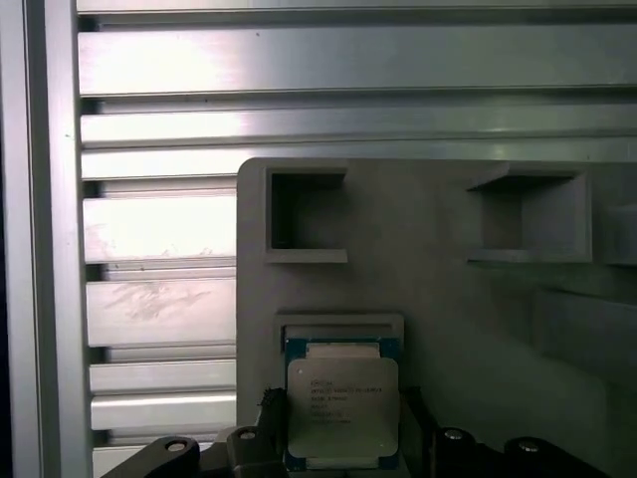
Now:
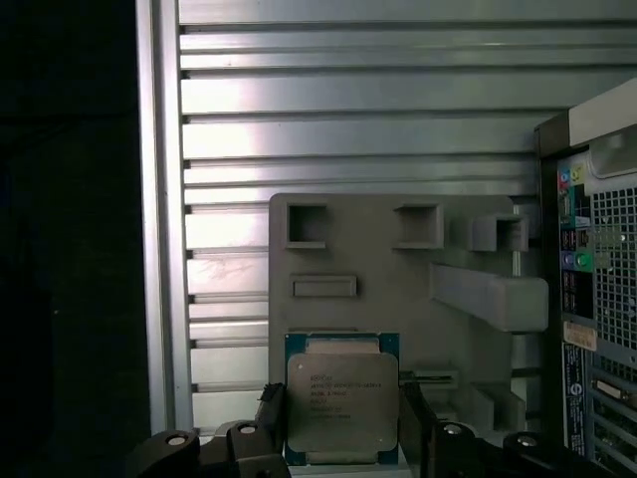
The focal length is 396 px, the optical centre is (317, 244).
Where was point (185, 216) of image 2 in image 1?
[84, 202]
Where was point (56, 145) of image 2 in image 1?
hidden
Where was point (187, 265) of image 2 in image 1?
[87, 292]
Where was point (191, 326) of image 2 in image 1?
[94, 404]
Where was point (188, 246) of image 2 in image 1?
[89, 257]
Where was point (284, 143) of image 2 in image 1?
[265, 69]
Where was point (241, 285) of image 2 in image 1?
[187, 329]
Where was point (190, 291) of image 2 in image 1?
[92, 340]
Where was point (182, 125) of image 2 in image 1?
[78, 35]
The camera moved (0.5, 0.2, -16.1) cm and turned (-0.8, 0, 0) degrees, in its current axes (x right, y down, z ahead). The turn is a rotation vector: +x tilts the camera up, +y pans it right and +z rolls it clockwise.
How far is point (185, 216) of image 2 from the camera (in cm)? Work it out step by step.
In image 1: (84, 202)
Lens distortion: small
With the camera's turn undone = (84, 202) rotated by (0.8, 0, 0) degrees = (84, 196)
Parallax in x = 84 - 185 = -101 px
Pixels from centre = 84 - 317 = -233 px
Depth = (focal length * move right - pixels from centre * move ahead) / parallax = (396 * 0.5 - (-233) * (-16.1)) / (-101) = (198 - 3751.3) / (-101) = -3553.3 / (-101) = 35.2 cm
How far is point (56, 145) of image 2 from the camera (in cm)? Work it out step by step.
In image 1: hidden, so can't triangulate
Depth by eye ≈ 115.2 cm
